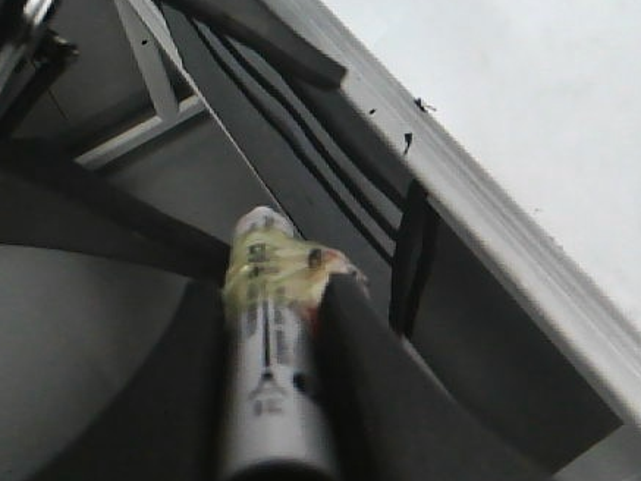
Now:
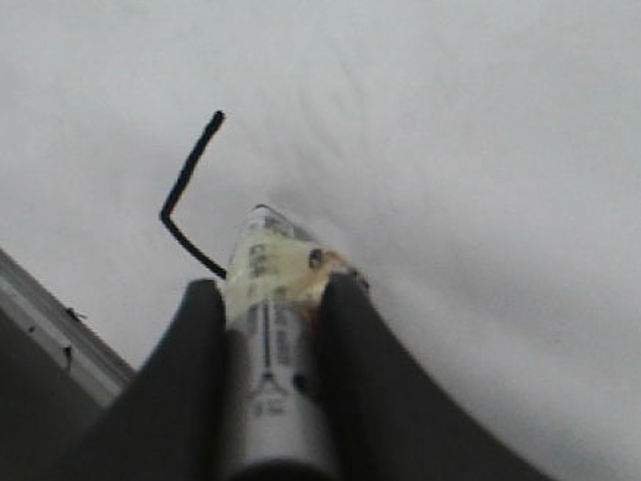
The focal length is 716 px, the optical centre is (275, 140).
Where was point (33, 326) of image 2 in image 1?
[374, 108]
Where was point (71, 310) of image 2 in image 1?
[419, 101]
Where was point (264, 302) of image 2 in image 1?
moved
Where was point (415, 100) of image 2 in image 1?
out of view
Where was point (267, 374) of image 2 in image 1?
moved
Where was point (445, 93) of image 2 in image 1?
out of view
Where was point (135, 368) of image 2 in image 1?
[480, 162]
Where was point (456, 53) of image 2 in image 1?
out of view
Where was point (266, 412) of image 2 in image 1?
moved
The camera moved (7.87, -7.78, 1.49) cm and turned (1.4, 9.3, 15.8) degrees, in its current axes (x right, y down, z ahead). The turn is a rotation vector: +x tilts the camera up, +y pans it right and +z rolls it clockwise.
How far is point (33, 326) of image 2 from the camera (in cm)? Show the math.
Same point in image 1: (374, 108)
Lens distortion: small
Corrected for the turn = (374, 108) rotated by (-1.4, -9.3, -15.8) degrees = (249, 116)
Shift in x = 249 − 33 = 216 px
Pixels from centre = 249 − 275 = -26 px
Depth = (focal length × move right − pixels from centre × move ahead) ÷ shift = (716 × 7.87 − (-26) × 1.49) ÷ 216 = (5634.92 − (-38.74)) ÷ 216 = 5673.66 ÷ 216 = 26.3 cm
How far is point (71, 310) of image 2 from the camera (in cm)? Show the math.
Same point in image 1: (419, 101)
Lens distortion: small
Corrected for the turn = (419, 101) rotated by (-1.4, -9.3, -15.8) degrees = (289, 98)
Shift in x = 289 − 71 = 218 px
Pixels from centre = 289 − 275 = 14 px
Depth = (focal length × move right − pixels from centre × move ahead) ÷ shift = (716 × 7.87 − 14 × 1.49) ÷ 218 = (5634.92 − 20.86) ÷ 218 = 5614.06 ÷ 218 = 25.8 cm
